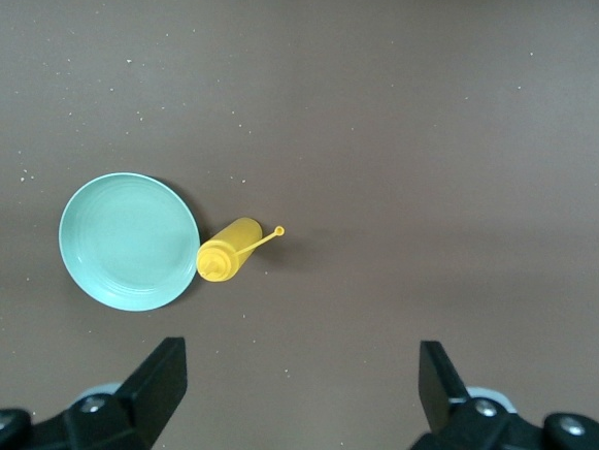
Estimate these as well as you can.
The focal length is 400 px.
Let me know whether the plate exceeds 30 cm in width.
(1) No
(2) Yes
(1) No
